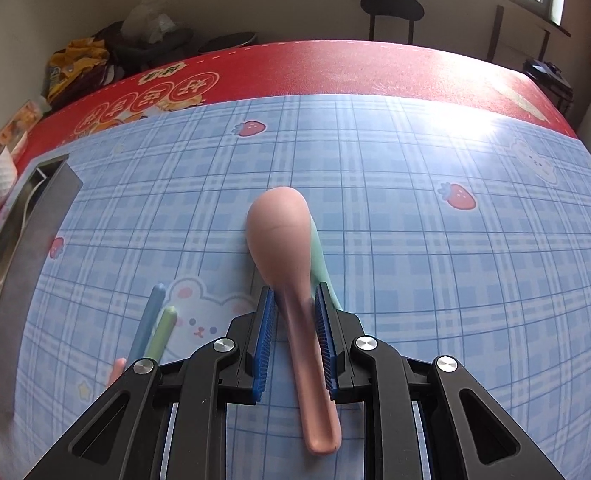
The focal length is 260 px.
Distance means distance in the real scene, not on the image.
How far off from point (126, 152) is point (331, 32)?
100.3 centimetres

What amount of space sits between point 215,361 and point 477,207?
0.184 meters

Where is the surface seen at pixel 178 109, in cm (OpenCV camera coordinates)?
(-13.7, -15.3, 25.8)

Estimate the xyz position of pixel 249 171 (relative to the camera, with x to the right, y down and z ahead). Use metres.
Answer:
(-0.034, -0.051, 0.188)

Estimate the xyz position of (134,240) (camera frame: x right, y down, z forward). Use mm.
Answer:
(-119, 1, 168)

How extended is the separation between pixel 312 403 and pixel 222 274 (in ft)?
0.286

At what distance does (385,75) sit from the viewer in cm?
25.5

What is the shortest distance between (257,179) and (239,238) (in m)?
0.049

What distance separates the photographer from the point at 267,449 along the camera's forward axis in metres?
0.098

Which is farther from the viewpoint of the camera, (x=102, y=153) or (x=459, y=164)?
(x=102, y=153)

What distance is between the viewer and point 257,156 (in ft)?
0.645

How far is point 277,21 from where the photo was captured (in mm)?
778

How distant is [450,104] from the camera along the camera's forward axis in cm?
22.0

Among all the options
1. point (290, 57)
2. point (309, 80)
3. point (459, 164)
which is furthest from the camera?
point (290, 57)

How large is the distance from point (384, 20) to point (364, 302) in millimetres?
1110

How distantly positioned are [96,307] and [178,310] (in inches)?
2.90

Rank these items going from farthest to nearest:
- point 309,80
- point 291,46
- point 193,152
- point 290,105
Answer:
1. point 291,46
2. point 309,80
3. point 290,105
4. point 193,152

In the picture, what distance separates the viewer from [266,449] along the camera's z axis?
0.098 m

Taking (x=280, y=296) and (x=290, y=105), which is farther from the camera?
(x=290, y=105)

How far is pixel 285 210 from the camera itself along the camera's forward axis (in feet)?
0.428

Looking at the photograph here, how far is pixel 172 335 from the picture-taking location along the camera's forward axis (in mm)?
131

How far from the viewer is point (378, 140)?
0.194 m
